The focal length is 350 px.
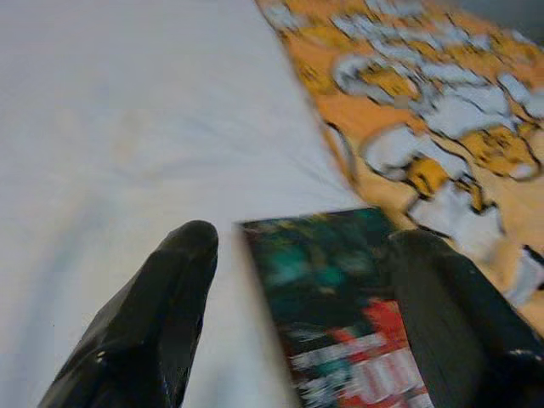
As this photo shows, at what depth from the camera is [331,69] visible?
0.520 meters

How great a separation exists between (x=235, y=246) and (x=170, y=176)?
98 millimetres

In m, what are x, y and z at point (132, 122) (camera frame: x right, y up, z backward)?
(-0.151, 0.086, -0.362)

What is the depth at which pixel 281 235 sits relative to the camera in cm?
28.0

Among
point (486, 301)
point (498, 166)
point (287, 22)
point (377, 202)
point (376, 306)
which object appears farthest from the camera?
point (287, 22)

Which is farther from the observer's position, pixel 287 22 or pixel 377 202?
pixel 287 22

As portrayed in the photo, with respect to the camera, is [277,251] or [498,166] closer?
[277,251]

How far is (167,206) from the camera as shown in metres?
0.291

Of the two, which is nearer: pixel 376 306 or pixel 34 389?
pixel 34 389

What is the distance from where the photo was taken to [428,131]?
1.435 feet

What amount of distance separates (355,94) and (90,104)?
0.329 m

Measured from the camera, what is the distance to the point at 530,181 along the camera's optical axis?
1.323 feet

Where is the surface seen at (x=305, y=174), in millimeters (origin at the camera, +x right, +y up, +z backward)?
(31, 31, -355)

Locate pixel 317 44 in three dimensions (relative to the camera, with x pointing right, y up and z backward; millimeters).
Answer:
(70, 270, -578)

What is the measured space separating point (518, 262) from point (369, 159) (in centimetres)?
16.6

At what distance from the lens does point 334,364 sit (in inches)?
8.64

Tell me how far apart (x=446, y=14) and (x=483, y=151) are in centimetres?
63.7

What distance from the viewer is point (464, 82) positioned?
0.585 m

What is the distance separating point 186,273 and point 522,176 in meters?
0.459

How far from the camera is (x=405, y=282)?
0.300ft

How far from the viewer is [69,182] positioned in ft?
0.955

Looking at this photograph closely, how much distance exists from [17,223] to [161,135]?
0.150 m

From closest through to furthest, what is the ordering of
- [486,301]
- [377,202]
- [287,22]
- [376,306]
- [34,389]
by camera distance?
[486,301] → [34,389] → [376,306] → [377,202] → [287,22]
